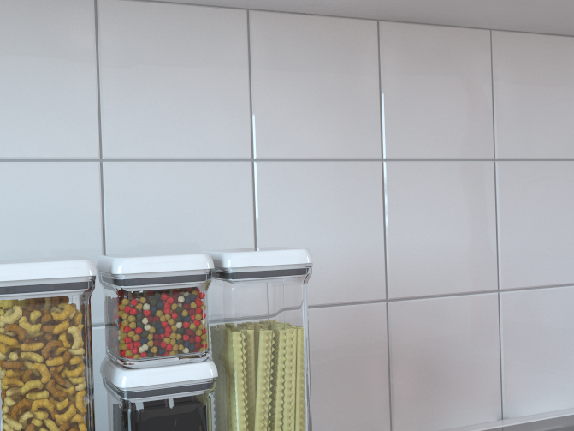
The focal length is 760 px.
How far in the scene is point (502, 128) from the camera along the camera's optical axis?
3.61 ft

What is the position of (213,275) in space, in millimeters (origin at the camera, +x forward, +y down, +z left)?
(723, 57, 71)

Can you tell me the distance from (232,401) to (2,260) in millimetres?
244

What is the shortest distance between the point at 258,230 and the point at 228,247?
4 centimetres

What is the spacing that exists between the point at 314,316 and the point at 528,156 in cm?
41

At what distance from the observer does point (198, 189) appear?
2.96 feet

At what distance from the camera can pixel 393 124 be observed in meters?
1.02

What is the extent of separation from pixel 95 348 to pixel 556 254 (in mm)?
687

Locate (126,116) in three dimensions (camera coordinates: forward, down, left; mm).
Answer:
(866, -113, 185)

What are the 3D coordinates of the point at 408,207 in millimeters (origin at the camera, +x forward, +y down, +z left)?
(1028, -10, -163)

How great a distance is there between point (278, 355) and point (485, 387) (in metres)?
0.48

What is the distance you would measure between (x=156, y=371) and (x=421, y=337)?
48 cm

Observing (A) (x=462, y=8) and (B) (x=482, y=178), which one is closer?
(A) (x=462, y=8)

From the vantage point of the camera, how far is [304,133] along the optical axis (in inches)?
38.0

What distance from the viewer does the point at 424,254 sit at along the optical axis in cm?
104

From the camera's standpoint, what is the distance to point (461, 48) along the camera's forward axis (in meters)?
1.07

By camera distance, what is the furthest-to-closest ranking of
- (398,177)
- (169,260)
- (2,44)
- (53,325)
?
(398,177)
(2,44)
(169,260)
(53,325)

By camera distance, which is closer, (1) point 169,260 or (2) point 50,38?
(1) point 169,260

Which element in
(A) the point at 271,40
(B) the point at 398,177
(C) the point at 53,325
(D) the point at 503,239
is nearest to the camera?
(C) the point at 53,325

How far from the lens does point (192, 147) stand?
90 cm

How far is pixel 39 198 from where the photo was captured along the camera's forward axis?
823 millimetres

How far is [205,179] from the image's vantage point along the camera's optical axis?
906 mm

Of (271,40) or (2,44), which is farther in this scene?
(271,40)
